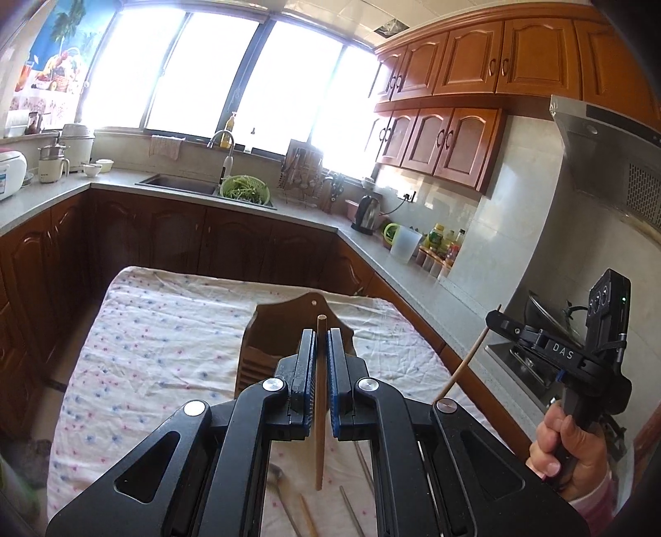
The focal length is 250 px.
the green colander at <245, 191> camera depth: 141cm
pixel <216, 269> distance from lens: 132cm
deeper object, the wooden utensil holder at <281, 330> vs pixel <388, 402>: the wooden utensil holder at <281, 330>
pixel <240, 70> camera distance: 140cm
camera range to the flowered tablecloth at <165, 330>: 40cm
